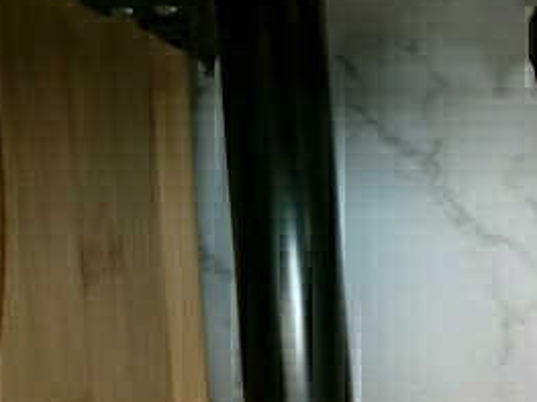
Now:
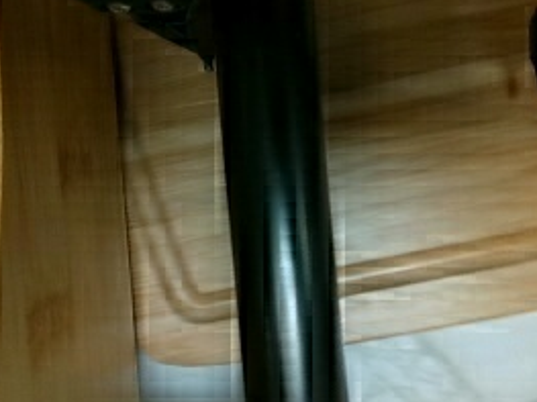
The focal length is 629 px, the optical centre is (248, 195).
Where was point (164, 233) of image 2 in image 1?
out of view
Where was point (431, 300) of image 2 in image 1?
out of view
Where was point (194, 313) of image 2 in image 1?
out of view
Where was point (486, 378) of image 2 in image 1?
out of view
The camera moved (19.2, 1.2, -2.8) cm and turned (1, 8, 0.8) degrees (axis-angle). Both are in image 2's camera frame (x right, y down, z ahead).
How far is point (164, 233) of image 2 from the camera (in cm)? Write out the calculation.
Same point in image 1: out of view, so can't triangulate
Estimated depth ≈ 20.0 cm
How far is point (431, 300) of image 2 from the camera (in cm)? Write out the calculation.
Same point in image 1: out of view, so can't triangulate
Estimated depth ≈ 19.1 cm
